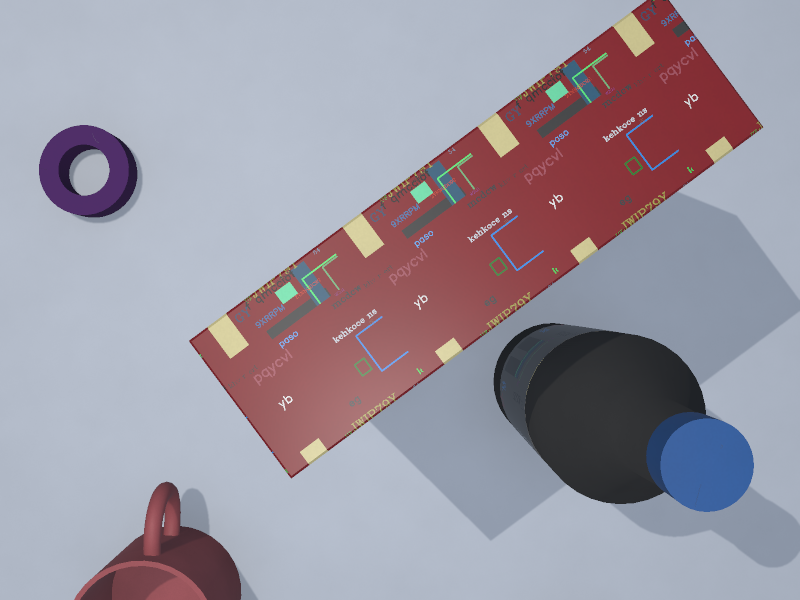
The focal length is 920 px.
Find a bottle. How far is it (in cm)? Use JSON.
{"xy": [619, 418], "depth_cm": 35.5}
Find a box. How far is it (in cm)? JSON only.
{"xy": [475, 234], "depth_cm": 31.5}
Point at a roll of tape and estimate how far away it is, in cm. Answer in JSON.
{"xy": [62, 161], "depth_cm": 58.1}
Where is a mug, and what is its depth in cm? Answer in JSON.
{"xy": [171, 555], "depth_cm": 53.5}
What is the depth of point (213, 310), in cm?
59.6
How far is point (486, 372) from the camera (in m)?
0.597
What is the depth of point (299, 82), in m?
0.596
